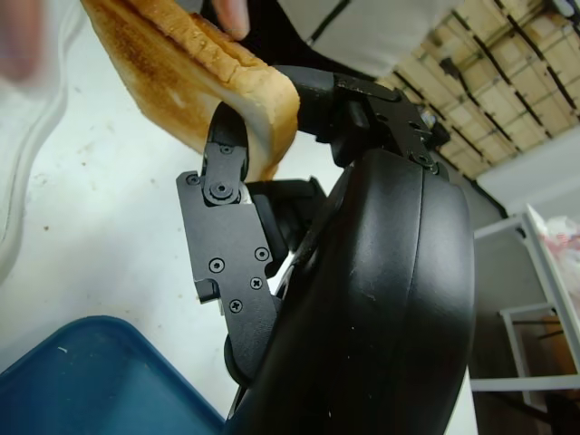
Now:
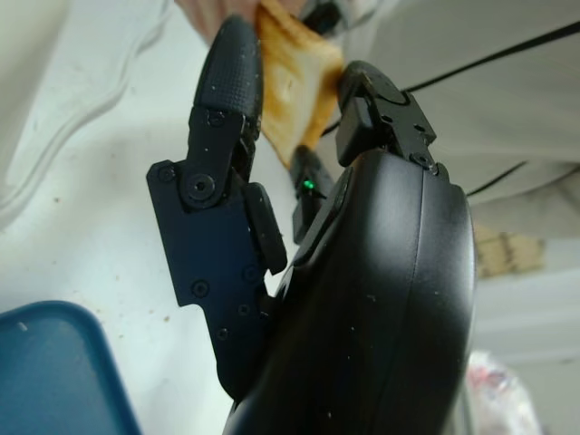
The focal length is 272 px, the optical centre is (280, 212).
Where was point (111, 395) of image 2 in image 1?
[167, 379]
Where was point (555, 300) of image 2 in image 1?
out of view
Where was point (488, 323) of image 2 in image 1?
[563, 183]
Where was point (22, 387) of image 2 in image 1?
[82, 399]
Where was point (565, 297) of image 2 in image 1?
out of view
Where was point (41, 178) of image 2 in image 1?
[22, 214]
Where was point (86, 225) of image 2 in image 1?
[85, 241]
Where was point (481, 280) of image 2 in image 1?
[546, 140]
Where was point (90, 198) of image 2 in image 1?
[77, 215]
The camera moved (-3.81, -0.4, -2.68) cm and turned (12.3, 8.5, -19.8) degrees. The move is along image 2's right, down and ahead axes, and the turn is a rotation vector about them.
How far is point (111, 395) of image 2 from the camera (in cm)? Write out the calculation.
Match in image 1: (167, 379)
Lens distortion: small
Without the rotation = (167, 379) rotated by (-12.3, -8.5, 19.8) degrees = (14, 422)
Shift in x = 14 - 111 = -97 px
Pixels from centre = 14 - 280 = -266 px
Depth = (focal length * move right - pixels from centre * move ahead) / shift = (272 * (-3.81) - (-266) * (-2.68)) / (-97) = (-1036.32 - 712.88) / (-97) = -1749.2 / (-97) = 18.0 cm
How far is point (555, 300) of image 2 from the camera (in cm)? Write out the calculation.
Match in image 1: out of view, so can't triangulate
Depth: about 267.9 cm
